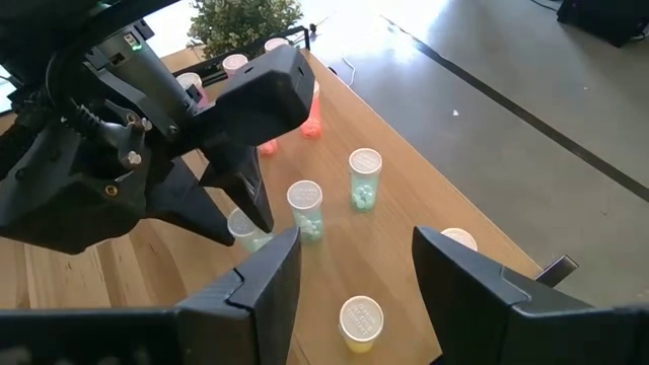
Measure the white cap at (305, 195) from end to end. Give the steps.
Actual span: about 2.6 cm
Edges: (287, 195), (321, 195)
Span in the image = 321 - 287 = 34 px
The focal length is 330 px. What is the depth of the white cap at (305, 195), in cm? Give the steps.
Depth = focal length * actual span / span in the image = 330 * 2.6 / 34 = 25.2 cm
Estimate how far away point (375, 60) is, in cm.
207.7
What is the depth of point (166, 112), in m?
0.18
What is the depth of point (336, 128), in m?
0.38
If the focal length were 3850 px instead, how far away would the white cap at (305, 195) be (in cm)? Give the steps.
Depth = focal length * actual span / span in the image = 3850 * 2.6 / 34 = 294.4 cm
